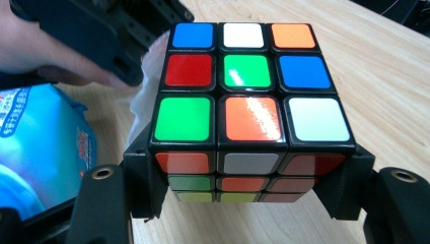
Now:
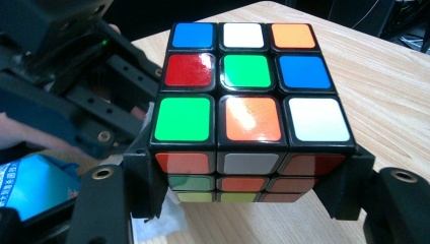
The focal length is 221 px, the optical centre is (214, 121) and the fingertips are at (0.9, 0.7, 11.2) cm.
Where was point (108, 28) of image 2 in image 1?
out of view
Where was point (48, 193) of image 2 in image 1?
[58, 126]
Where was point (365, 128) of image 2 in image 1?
[383, 113]
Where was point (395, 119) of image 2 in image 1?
[413, 107]
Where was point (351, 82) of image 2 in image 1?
[372, 67]
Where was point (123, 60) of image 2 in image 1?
out of view
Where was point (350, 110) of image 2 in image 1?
[369, 93]
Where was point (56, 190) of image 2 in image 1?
[66, 125]
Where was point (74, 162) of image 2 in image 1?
[83, 103]
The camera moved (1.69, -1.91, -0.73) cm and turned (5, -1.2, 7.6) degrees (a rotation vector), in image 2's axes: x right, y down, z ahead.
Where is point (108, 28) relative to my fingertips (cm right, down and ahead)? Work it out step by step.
In image 1: out of view, so can't triangulate
Depth by eye ≈ 12.8 cm
Right of the camera = (x - centre x) × depth / focal length = (108 - 214) × 12.8 / 221 = -6.1 cm
Down from the camera = (y - centre y) × depth / focal length = (28 - 121) × 12.8 / 221 = -5.4 cm
From the fingertips = (right, down, depth) - fingertips = (-6.1, -5.4, 12.8) - (0.9, 0.7, 11.2) = (-7.0, -6.1, 1.6) cm
If I closed now, would that point be between the fingertips? no
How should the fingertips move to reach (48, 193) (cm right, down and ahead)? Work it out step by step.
In image 1: (58, 126)
Lens distortion: small
With the camera's turn undone = (58, 126) rotated by (-5, 1.2, -7.6) degrees = (67, 165)
Disparity in y = 165 - 193 = -28 px
Pixels from centre = 165 - 121 = 44 px
Depth = (focal length × move down - pixels from centre × move ahead) / disparity = (221 × (-1.91) - 44 × (-0.73)) / (-28) = (-422.11 - (-32.12)) / (-28) = -389.99 / (-28) = 13.9 cm
Right of the camera ≈ -10.6 cm
Down from the camera ≈ 4.6 cm
From the fingertips = (right, down, depth) - fingertips = (-10.6, 4.6, 13.9) - (0.9, 0.7, 11.2) = (-11.5, 3.9, 2.7) cm
If I closed now, would that point be between the fingertips? no
